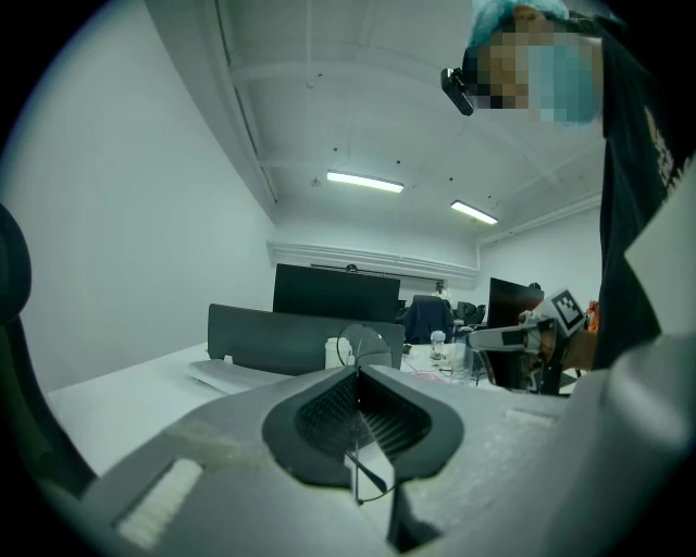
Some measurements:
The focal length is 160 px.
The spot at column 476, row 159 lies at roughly 74.4 inches from the camera.
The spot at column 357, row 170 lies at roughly 104.6 inches from the camera.
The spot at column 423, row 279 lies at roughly 148.6 inches from the camera.
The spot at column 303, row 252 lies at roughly 130.7 inches from the camera.
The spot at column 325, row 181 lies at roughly 117.2 inches from the camera.
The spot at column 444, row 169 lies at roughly 89.7 inches from the camera.
